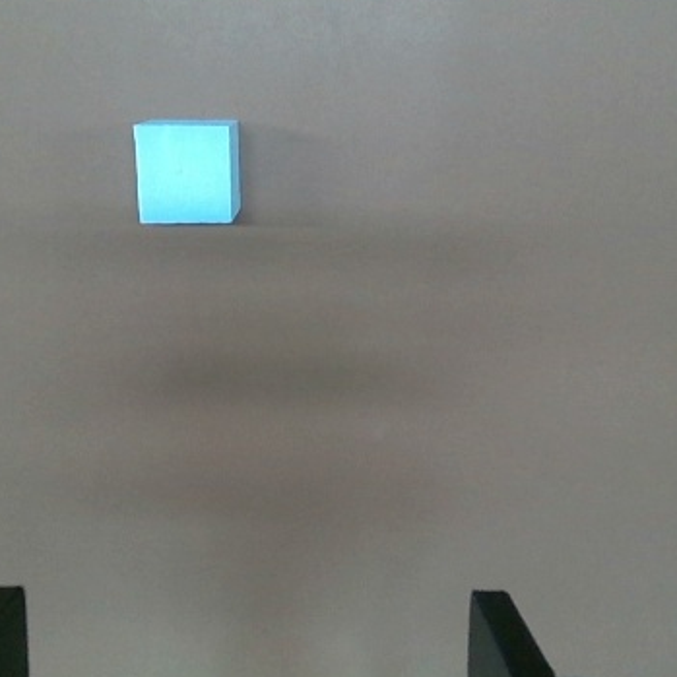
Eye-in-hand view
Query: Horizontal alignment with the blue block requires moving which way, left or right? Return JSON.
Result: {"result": "left"}
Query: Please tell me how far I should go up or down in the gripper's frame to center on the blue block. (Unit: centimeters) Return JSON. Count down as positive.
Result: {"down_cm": -13.7}
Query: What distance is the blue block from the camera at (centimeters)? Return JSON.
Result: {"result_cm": 47.4}
